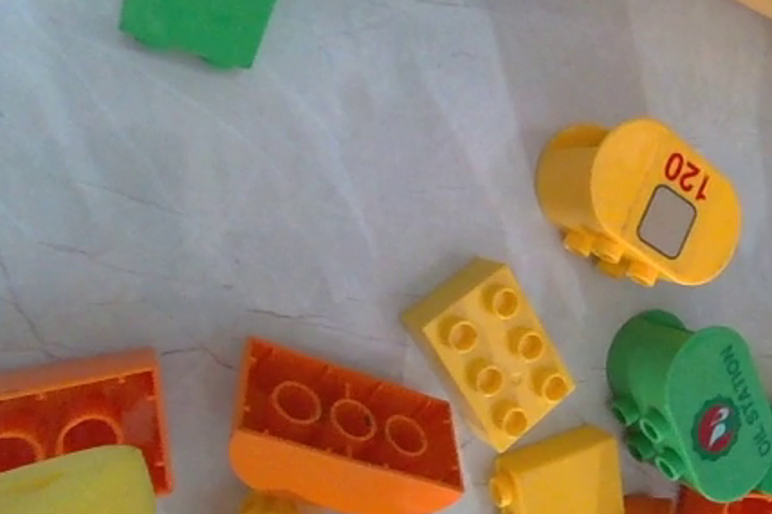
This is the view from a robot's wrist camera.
> After releasing the sticker at (715, 428), which way in the camera image should the wrist move to get to the yellow six-stud brick at (493, 350), right or left?
left
> Drawing a vertical divider line midway between the yellow six-stud brick at (493, 350) and the red-orange sloped brick at (345, 431), which side of it is the red-orange sloped brick at (345, 431) on, left or right?
left
> Which way, right or left, should you tell someone standing in front of the camera and facing it to turn so the sticker at (715, 428) is straight ahead?
left
